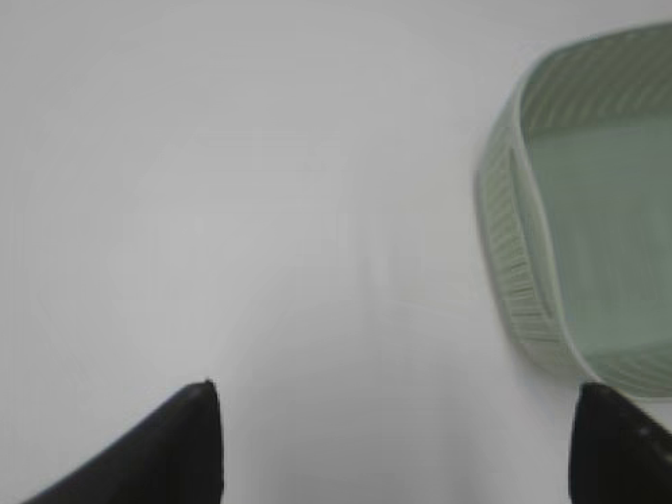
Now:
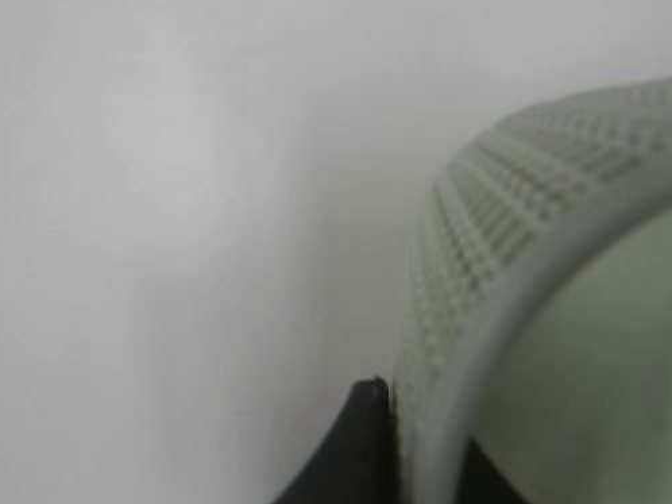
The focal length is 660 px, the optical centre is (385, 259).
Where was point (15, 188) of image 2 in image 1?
[260, 223]
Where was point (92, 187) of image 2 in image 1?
[300, 221]
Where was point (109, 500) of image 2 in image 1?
[307, 418]
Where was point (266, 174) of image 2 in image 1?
[392, 212]
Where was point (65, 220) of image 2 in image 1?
[285, 240]
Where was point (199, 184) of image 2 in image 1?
[356, 218]
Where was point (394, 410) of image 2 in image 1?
on the gripper
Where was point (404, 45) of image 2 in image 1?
[458, 144]
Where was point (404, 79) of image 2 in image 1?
[460, 160]
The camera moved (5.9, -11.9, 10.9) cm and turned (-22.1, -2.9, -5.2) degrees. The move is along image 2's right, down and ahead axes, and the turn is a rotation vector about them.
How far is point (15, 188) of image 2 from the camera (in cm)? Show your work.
Match in image 1: (260, 223)
Lens distortion: small
Without the rotation = (260, 223) rotated by (22.1, 2.9, 5.2) degrees = (300, -61)
Shift in x = 300 − 15 = 285 px
Pixels from centre = 300 − 385 = -85 px
Depth = (focal length × move right − pixels from centre × move ahead) ÷ shift = (660 × 5.9 − (-85) × 10.9) ÷ 285 = (3894 − (-926.5)) ÷ 285 = 4820.5 ÷ 285 = 16.9 cm
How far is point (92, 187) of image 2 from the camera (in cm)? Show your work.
Match in image 1: (300, 221)
Lens distortion: small
Without the rotation = (300, 221) rotated by (22.1, 2.9, 5.2) degrees = (344, -60)
Shift in x = 344 − 92 = 252 px
Pixels from centre = 344 − 385 = -41 px
Depth = (focal length × move right − pixels from centre × move ahead) ÷ shift = (660 × 5.9 − (-41) × 10.9) ÷ 252 = (3894 − (-446.9)) ÷ 252 = 4340.9 ÷ 252 = 17.2 cm
